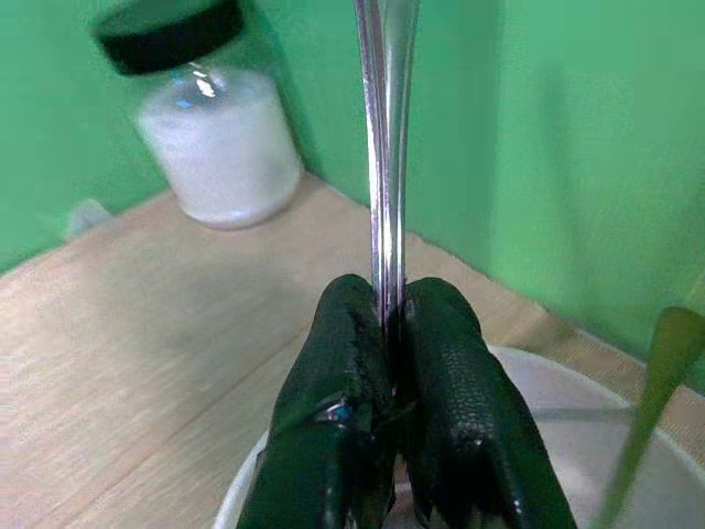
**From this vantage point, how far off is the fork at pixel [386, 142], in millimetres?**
83 millimetres

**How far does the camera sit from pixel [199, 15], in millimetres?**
260 millimetres

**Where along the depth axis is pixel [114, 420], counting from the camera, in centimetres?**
25.5 centimetres

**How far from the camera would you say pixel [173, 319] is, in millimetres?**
301 millimetres

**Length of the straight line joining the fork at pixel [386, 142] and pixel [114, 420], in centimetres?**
25.1 centimetres

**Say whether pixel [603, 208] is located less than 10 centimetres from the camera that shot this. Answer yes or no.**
no

